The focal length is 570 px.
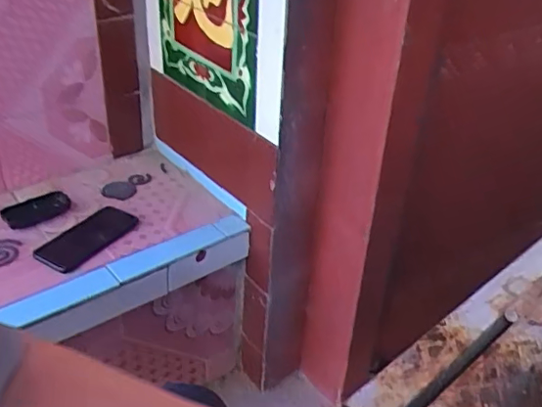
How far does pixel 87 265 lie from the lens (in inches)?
34.23

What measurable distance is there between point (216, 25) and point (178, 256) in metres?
0.360

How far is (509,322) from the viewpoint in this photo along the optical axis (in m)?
0.550

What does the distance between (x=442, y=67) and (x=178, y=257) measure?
531mm

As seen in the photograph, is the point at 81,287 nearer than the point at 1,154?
Yes

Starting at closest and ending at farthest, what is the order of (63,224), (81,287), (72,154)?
(81,287) → (63,224) → (72,154)

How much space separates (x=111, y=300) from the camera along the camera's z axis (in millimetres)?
862

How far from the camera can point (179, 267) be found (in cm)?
90.8

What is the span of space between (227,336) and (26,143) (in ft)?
1.679

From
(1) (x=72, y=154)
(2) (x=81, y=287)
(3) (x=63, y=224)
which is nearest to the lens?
(2) (x=81, y=287)

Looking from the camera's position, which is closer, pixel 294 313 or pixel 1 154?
pixel 1 154

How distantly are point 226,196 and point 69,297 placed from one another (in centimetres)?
31.3

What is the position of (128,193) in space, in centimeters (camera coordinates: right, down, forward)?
(-26.4, -1.9, 104.8)

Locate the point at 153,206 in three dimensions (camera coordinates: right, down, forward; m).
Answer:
(-0.209, 0.006, 1.004)

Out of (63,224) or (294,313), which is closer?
(63,224)

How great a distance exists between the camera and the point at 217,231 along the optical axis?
0.955m

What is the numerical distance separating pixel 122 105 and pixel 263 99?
36.0 centimetres

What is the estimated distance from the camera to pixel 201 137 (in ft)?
3.939

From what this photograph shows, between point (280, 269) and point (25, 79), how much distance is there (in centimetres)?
55.4

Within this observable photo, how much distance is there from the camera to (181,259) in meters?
0.904

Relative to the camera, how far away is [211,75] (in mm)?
916

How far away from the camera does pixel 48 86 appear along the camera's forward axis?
0.976 meters

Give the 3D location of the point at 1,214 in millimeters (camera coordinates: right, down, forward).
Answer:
(-454, 19, 953)
